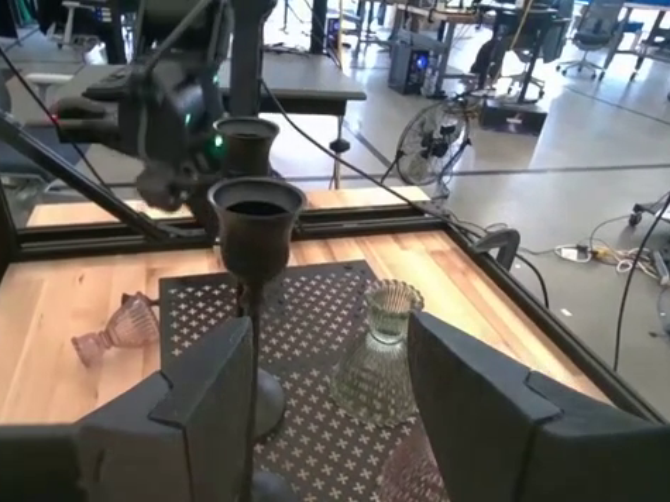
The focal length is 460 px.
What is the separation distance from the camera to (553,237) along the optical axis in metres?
2.715

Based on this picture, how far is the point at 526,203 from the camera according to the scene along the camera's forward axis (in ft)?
9.999

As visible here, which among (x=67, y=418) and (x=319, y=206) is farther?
(x=319, y=206)

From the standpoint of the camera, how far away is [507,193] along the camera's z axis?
3.173m

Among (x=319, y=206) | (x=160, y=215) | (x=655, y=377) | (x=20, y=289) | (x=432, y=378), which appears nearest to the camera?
(x=432, y=378)

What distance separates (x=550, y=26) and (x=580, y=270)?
2.668 metres

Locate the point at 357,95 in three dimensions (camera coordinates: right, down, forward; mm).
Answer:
(52, -372, 1104)

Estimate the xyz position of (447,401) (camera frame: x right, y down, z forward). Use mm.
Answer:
(21, 28, 88)

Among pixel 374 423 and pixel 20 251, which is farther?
pixel 20 251

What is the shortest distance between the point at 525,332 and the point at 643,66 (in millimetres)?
7302

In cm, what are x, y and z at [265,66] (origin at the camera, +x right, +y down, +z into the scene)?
(-19.1, -50.6, 124.6)

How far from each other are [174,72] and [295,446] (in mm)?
315

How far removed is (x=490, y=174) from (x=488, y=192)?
0.338 m

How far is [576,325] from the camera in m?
2.070

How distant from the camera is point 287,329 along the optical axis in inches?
15.91

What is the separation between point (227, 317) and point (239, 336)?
32.6 cm

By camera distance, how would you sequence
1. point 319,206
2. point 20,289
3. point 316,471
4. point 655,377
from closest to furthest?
1. point 316,471
2. point 20,289
3. point 319,206
4. point 655,377

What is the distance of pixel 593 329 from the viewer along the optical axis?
2056 millimetres

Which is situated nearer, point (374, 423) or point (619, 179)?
point (374, 423)

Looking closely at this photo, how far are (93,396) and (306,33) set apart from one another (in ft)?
4.395

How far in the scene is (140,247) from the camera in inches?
27.35

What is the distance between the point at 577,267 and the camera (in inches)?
96.83

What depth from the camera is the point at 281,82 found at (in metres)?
1.123
